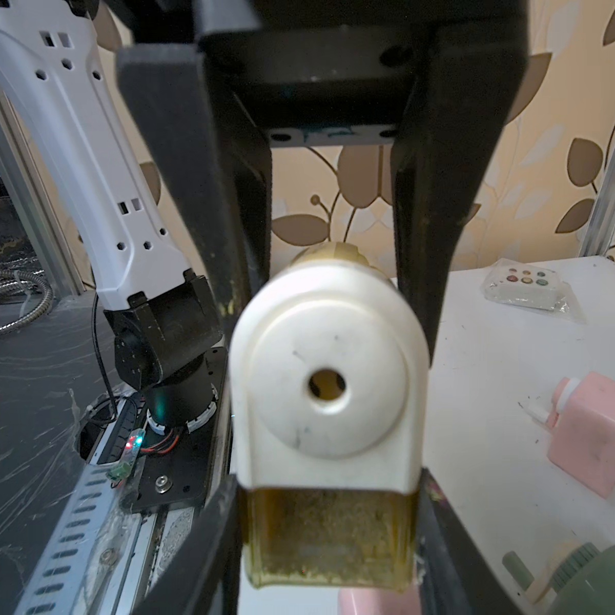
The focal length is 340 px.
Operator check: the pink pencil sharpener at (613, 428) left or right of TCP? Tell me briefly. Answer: The pink pencil sharpener at (613, 428)? right.
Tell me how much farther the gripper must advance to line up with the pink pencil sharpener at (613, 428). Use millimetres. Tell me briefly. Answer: The pink pencil sharpener at (613, 428): 141 mm.
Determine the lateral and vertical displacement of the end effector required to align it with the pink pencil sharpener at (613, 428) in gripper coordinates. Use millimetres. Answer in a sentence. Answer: You'd move 222 mm to the right and 116 mm down.
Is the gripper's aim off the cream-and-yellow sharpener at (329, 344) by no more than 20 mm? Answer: Nope.
